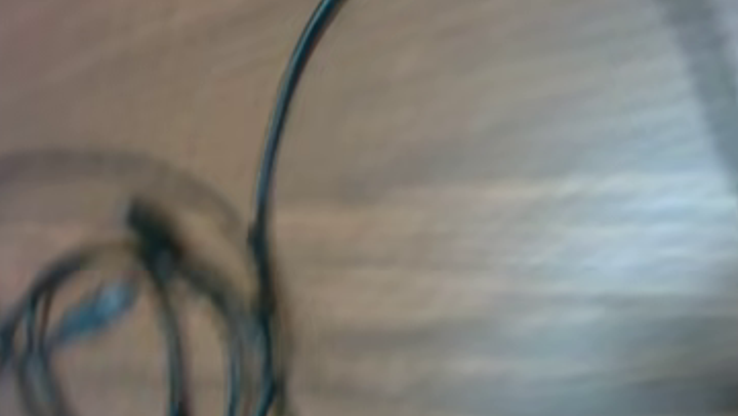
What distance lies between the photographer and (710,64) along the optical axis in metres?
0.217

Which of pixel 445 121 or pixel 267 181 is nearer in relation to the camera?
pixel 445 121

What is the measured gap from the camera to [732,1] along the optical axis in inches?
8.43

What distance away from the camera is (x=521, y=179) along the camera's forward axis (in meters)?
0.248

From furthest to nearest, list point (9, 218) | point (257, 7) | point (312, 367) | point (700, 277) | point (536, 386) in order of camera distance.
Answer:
point (9, 218) > point (257, 7) > point (312, 367) > point (536, 386) > point (700, 277)

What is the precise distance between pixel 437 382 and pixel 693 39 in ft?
0.522

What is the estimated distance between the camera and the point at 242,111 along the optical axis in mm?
314

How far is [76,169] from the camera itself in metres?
0.365

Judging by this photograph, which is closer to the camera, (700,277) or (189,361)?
(700,277)

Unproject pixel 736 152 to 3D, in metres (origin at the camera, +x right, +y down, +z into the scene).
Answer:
(0.124, -0.019, 0.211)

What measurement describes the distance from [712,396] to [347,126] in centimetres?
17.7

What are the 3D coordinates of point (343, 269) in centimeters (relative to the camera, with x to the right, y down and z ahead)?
(-1.0, 2.6, 28.4)

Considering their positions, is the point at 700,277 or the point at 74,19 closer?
the point at 700,277

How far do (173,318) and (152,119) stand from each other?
3.78 inches

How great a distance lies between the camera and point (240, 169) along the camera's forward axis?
0.313 m

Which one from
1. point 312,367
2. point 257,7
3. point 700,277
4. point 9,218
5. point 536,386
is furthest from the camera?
point 9,218

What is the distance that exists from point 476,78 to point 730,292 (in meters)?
0.123

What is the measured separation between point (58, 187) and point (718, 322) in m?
0.325

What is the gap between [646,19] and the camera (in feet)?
0.749

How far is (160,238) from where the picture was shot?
0.335m

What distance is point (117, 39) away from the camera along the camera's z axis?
0.355 metres

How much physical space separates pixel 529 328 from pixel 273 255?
0.120m

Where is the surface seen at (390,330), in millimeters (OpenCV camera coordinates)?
(9, 50, 272)
